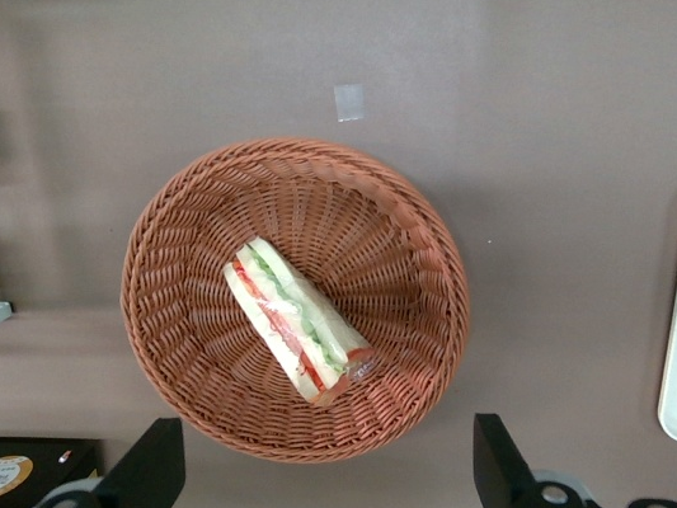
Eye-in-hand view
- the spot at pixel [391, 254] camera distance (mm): 443
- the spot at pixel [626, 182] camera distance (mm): 420
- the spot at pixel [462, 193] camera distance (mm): 436
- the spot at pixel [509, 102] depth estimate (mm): 412
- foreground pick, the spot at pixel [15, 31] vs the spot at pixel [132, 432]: spot at pixel [15, 31]
